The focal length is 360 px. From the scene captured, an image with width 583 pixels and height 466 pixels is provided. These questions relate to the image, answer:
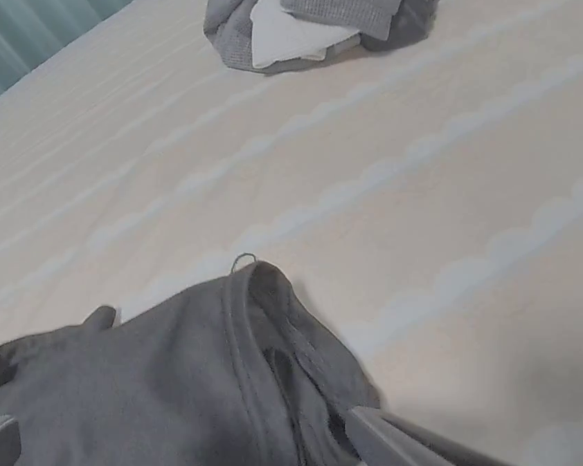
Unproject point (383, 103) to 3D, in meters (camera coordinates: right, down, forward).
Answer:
(0.065, -0.086, 0.243)

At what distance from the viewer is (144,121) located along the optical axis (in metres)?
0.342

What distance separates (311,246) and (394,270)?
0.143 feet

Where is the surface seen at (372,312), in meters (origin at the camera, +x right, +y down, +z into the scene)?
(0.036, 0.034, 0.160)

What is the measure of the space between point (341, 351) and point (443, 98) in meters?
0.175

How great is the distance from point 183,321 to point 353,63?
0.239 metres

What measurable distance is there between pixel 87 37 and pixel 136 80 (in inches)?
28.18

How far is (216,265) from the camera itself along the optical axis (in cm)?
19.9

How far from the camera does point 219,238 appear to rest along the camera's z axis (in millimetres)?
210

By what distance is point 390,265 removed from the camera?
172 millimetres

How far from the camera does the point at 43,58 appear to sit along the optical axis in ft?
3.935

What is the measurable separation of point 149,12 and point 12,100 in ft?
1.695

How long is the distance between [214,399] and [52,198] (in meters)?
0.303

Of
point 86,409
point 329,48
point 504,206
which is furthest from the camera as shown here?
point 329,48

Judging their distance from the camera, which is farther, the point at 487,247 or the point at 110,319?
the point at 110,319

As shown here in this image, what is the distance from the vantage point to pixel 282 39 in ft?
0.942

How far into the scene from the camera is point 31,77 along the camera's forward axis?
2.980ft

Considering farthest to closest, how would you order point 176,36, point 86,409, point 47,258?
point 176,36 > point 47,258 > point 86,409

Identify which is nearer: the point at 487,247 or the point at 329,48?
the point at 487,247

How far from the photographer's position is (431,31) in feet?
0.922

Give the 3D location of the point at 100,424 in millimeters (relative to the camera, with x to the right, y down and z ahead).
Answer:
(-81, 88, 134)

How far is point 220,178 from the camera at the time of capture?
0.246 meters

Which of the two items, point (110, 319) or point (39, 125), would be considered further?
point (39, 125)
